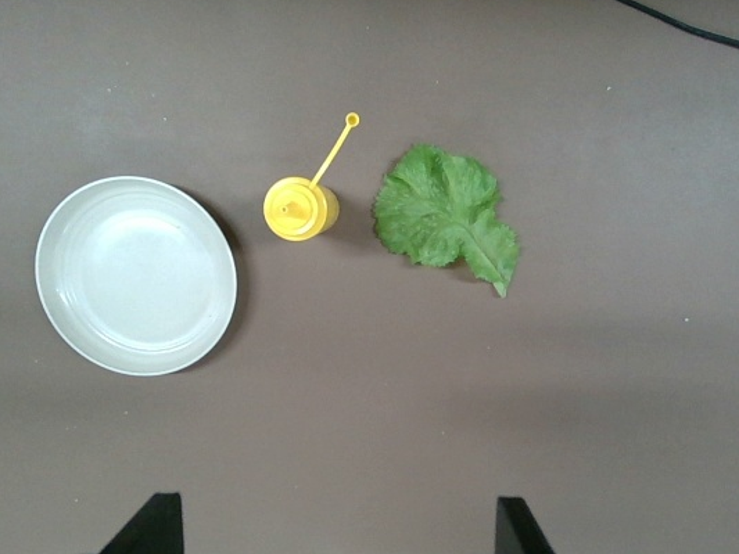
### Is this statement true or false: the yellow squeeze bottle located at (x=300, y=207) is not to the right of the lettuce leaf located at (x=438, y=197)?
Options: false | true
true

### If the arm picks up objects in order from the left of the image to the right, which does it grab first, the lettuce leaf located at (x=438, y=197) or the yellow squeeze bottle located at (x=300, y=207)?
Options: the lettuce leaf | the yellow squeeze bottle
the yellow squeeze bottle

